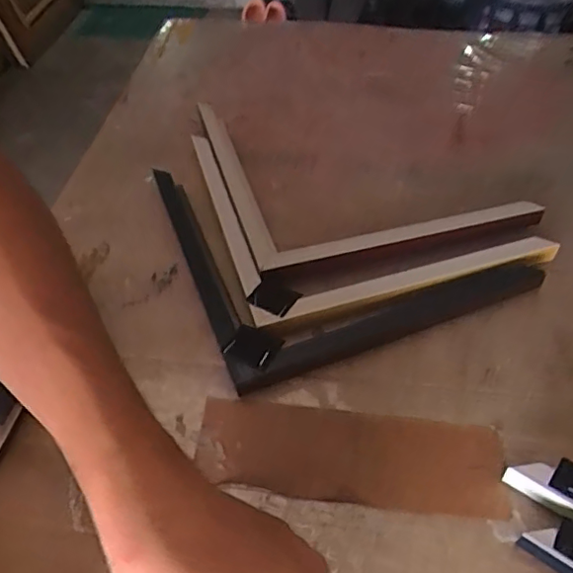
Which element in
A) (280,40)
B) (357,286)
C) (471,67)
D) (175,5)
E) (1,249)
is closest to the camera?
(1,249)

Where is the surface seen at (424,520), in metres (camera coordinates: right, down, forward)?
(0.068, 0.116, 0.275)

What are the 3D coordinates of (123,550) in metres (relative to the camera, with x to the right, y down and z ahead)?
(-0.056, 0.091, 0.191)

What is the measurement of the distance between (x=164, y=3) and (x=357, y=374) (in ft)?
7.823

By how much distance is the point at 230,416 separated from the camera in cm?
31.3

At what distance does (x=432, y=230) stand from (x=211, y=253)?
0.149 m

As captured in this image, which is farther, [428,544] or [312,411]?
[312,411]

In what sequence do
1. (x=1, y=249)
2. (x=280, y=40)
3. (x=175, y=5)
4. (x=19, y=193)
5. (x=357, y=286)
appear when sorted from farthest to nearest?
(x=175, y=5) → (x=280, y=40) → (x=357, y=286) → (x=19, y=193) → (x=1, y=249)

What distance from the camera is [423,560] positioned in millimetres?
264

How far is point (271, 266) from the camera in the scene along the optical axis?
349mm

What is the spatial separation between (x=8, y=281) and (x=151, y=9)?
2459 mm

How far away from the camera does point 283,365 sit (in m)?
0.319

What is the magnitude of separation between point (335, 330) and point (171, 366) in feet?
0.332

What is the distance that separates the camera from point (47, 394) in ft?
0.778

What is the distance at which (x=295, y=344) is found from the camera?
0.323 metres

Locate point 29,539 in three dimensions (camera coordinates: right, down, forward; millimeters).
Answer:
(-132, 130, 284)

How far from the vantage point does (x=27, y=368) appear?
247 millimetres

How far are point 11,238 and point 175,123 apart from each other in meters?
0.286

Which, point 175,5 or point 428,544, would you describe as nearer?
point 428,544

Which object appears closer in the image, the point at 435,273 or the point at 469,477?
the point at 469,477

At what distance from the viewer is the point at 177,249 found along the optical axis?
0.389 metres

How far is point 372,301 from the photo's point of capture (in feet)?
1.112

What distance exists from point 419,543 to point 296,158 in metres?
0.309
